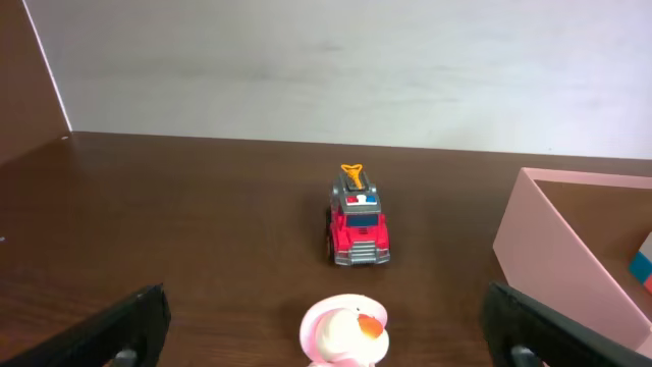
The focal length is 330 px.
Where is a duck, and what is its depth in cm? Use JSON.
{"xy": [342, 332], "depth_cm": 22.7}
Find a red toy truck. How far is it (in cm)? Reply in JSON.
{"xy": [359, 239], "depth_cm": 33.4}
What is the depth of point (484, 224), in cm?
41.3
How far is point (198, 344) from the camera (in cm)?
26.5
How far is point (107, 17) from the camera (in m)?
0.554
